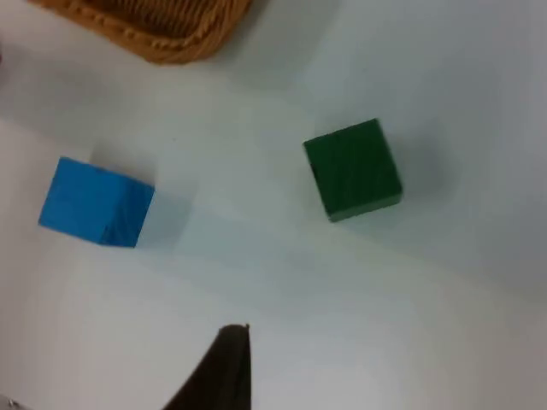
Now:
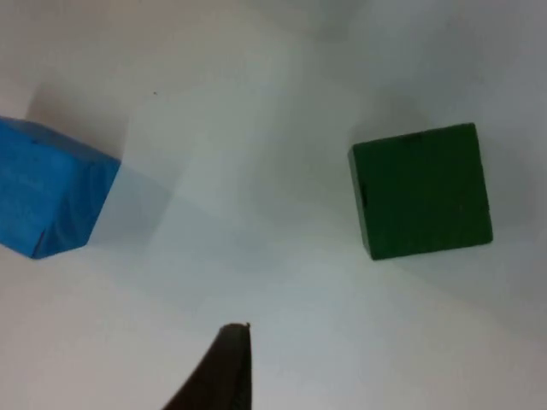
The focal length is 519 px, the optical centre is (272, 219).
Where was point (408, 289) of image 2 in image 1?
[365, 249]
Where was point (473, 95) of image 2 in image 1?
[389, 110]
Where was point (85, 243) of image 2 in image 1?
[135, 245]
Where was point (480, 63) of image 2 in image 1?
[391, 88]
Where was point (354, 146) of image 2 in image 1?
[304, 143]
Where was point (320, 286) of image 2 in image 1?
[303, 256]
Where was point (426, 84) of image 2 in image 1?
[357, 107]
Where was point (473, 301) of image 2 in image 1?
[414, 251]
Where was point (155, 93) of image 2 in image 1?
[174, 139]
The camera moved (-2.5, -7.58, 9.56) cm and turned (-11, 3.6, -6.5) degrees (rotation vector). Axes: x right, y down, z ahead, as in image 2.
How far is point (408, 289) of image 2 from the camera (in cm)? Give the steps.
Match in image 1: (365, 249)
Lens distortion: small
Corrected for the turn = (365, 249) rotated by (11, -3.6, 6.5) degrees = (334, 158)
Parallax in y = 158 - 289 = -131 px
Pixels from centre = 158 - 219 = -61 px
Depth = (focal length · move down - pixels from centre · move ahead) / parallax = (519 · (-7.58) - (-61) · 9.56) / (-131) = (-3934.02 - (-583.16)) / (-131) = -3350.86 / (-131) = 25.6 cm
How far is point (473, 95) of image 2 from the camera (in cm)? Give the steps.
Match in image 1: (389, 110)
Lens distortion: small
Corrected for the turn = (389, 110) rotated by (11, -3.6, 6.5) degrees = (379, 16)
Parallax in x = 379 - 473 = -94 px
Pixels from centre = 379 - 272 = 107 px
Depth = (focal length · move right - pixels from centre · move ahead) / parallax = (519 · (-2.5) - 107 · 9.56) / (-94) = (-1297.5 - 1022.92) / (-94) = -2320.42 / (-94) = 24.7 cm
